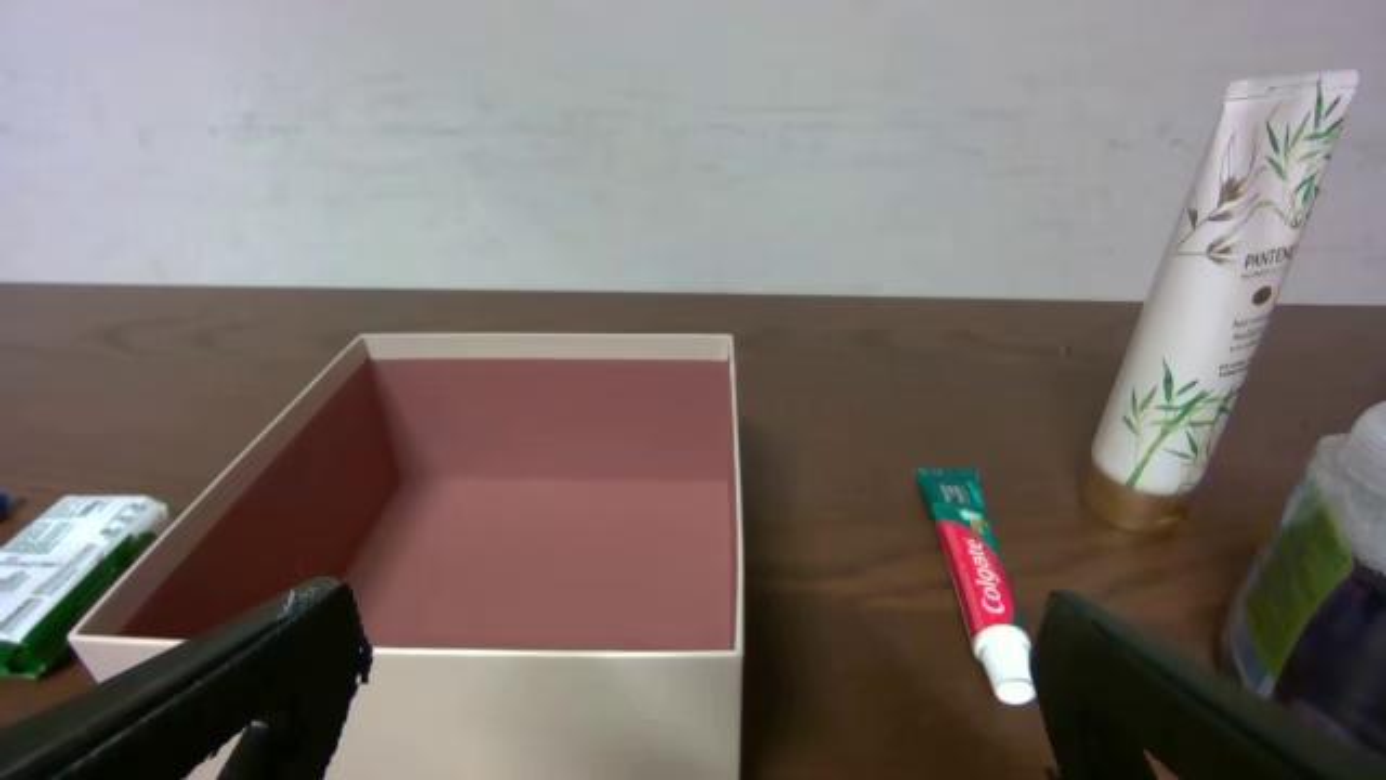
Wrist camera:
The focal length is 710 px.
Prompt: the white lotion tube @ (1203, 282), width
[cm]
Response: 5.1 centimeters.

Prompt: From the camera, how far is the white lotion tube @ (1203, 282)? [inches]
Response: 11.4 inches.

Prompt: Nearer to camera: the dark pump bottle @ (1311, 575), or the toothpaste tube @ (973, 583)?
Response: The dark pump bottle.

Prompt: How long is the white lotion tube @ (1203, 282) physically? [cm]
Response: 20.9 centimeters.

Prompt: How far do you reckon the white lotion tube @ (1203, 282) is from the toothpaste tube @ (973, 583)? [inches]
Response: 6.2 inches.

